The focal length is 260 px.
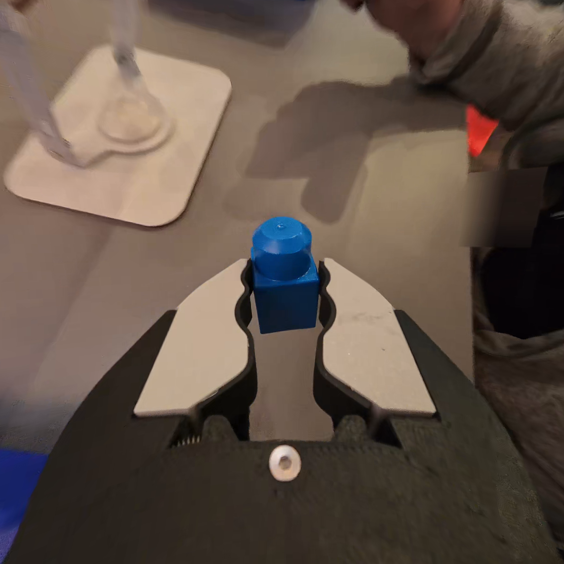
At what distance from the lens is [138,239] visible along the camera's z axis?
0.245m

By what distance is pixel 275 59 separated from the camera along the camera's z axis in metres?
0.343

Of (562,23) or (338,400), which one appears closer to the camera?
(338,400)

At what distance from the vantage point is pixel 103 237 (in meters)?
0.243

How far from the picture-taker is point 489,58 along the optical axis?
11.66 inches

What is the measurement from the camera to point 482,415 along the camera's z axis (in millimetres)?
60

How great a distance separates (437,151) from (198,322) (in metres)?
0.361

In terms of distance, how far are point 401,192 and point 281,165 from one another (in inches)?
5.47

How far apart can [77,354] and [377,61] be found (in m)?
0.494

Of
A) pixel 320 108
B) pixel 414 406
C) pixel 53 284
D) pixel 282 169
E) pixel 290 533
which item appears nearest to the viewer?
pixel 290 533

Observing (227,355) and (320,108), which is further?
(320,108)

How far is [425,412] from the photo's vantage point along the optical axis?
61mm

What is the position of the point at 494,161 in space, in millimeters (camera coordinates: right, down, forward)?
(1172, -663, 1407)

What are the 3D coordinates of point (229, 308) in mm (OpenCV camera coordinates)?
(-19, 10, 93)

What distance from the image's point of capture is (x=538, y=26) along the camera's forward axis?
28.3cm

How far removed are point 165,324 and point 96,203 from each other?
0.230 m

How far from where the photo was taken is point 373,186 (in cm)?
28.9

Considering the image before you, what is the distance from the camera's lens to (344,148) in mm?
304

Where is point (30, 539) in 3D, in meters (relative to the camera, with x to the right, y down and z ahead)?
(-0.042, 0.043, 0.044)

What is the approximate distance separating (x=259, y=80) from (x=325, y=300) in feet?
1.147

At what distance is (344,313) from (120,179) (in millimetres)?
273

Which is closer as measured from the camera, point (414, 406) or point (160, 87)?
point (414, 406)

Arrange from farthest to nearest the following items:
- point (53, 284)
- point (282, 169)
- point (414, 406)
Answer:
1. point (282, 169)
2. point (53, 284)
3. point (414, 406)
